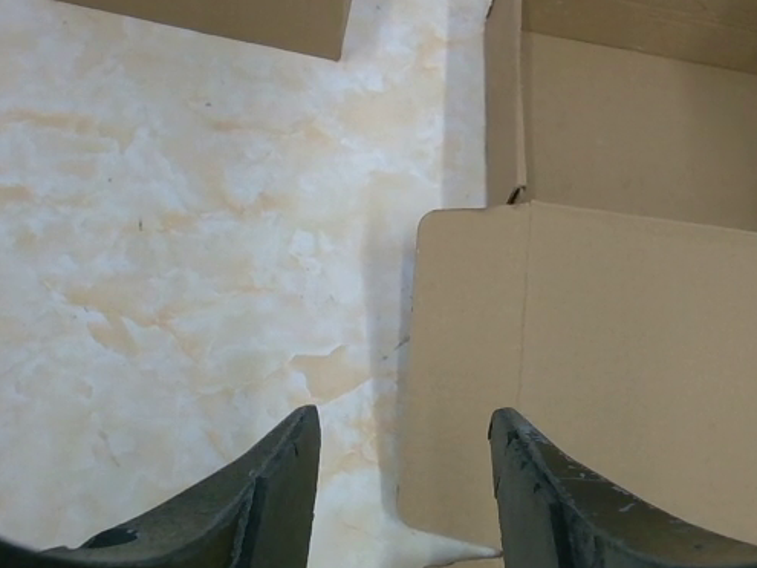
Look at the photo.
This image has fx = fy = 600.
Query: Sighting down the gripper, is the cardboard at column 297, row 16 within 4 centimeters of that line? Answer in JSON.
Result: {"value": false}
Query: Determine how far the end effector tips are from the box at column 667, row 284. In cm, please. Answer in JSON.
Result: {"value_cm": 23.5}
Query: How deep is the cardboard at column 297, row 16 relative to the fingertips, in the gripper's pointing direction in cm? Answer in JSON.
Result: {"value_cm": 30.7}
